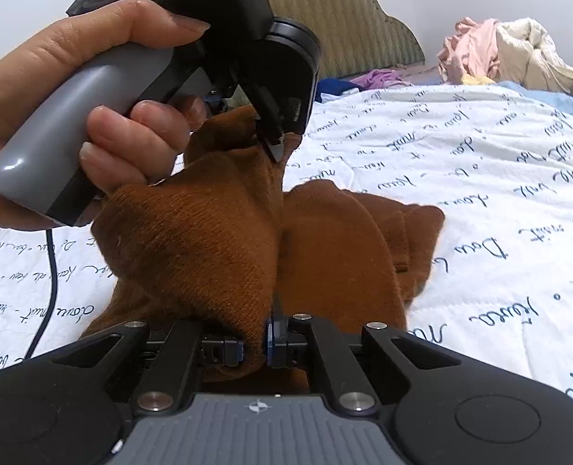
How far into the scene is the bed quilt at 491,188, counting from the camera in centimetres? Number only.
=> 27.6
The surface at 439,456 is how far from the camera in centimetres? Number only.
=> 4.2
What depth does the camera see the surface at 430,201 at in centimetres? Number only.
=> 28.2
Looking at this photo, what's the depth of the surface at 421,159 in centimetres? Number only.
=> 36.4
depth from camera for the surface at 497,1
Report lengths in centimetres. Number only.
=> 137.4
